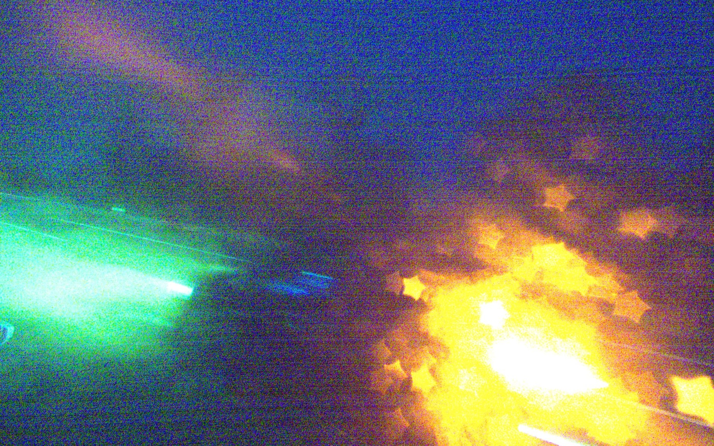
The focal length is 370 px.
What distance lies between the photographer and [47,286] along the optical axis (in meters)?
6.09

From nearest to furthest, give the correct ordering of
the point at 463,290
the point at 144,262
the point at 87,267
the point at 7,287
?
1. the point at 463,290
2. the point at 7,287
3. the point at 87,267
4. the point at 144,262

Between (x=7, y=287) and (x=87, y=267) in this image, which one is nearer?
(x=7, y=287)

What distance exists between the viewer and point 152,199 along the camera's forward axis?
44.0 m

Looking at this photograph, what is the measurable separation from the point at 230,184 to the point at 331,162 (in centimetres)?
1580

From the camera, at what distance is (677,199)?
1351mm

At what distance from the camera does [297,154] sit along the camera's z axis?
37.7 metres

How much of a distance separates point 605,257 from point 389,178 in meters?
28.9

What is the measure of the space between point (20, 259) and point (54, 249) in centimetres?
211

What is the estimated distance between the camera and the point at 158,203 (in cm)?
4416

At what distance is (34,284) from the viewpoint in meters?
6.00

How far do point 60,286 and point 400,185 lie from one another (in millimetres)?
26347

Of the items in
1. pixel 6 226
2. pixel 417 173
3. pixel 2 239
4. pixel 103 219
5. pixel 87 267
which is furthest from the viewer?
pixel 417 173

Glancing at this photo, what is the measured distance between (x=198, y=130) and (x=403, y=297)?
56.1 metres

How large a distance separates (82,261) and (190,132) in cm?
4899

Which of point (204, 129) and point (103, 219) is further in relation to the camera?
point (204, 129)

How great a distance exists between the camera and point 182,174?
51907mm

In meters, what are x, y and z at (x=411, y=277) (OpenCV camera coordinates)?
(0.53, 0.43, 3.67)

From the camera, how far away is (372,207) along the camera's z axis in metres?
30.9

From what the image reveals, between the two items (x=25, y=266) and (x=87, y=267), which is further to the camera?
(x=87, y=267)

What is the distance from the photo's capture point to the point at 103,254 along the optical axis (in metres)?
10.2

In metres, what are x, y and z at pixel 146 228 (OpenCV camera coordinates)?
(-12.93, -0.28, 22.39)

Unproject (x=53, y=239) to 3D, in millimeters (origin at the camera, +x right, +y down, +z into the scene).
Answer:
(-10200, 213, 12277)
